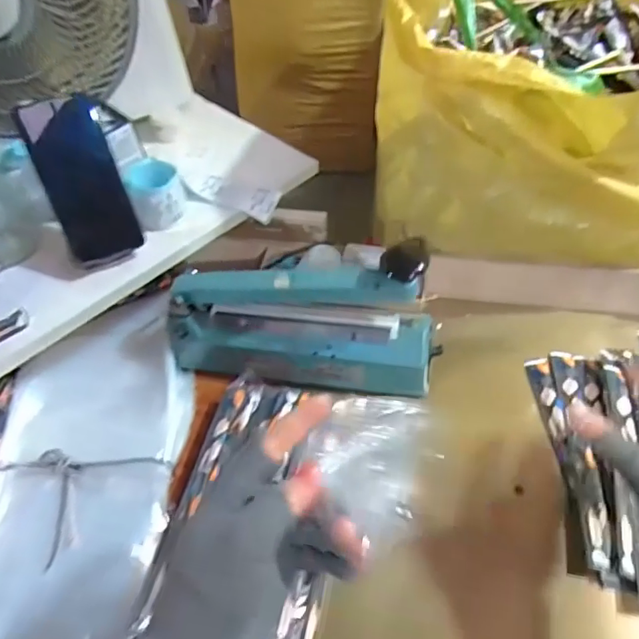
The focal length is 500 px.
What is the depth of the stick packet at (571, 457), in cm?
51.6
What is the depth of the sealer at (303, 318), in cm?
55.8
